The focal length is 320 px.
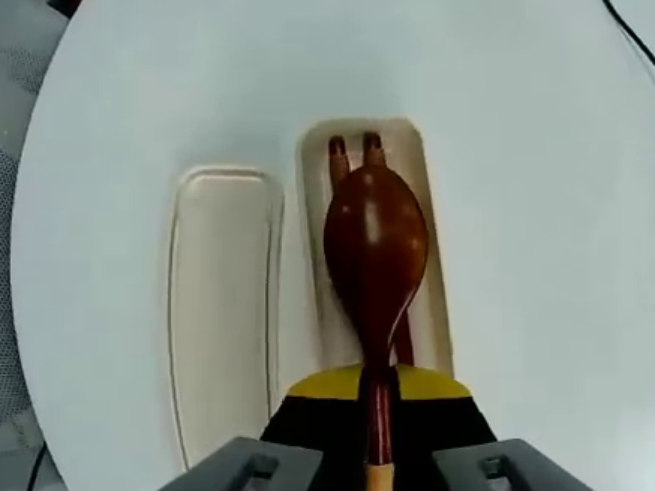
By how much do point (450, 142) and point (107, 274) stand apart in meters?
0.20

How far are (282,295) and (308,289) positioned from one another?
12 mm

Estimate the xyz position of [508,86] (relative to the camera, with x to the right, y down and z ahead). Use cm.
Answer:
(10.4, -9.4, 14.7)

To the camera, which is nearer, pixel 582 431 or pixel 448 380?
pixel 448 380

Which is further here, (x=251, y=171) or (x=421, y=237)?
(x=251, y=171)

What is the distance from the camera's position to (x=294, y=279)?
139mm

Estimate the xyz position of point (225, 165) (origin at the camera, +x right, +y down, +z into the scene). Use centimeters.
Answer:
(-5.1, -3.8, 14.6)

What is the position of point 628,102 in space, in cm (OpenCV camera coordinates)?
(23.1, -11.1, 14.3)

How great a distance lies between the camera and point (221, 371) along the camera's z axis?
13.5cm

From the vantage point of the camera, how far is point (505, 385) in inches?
5.06

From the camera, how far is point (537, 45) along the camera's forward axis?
150mm

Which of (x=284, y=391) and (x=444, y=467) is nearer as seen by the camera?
(x=444, y=467)

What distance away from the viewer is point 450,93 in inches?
5.79

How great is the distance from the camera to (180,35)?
6.33 inches

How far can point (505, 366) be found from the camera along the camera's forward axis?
0.13m

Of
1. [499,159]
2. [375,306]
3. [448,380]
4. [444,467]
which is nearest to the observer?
[444,467]

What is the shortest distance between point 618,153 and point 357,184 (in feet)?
0.61

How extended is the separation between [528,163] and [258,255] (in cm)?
14.5

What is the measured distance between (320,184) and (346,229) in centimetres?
3.1

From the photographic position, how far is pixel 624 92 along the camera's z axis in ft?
0.47

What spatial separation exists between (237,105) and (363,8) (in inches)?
3.96

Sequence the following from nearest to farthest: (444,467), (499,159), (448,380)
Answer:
(444,467) → (448,380) → (499,159)

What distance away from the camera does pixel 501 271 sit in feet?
0.44
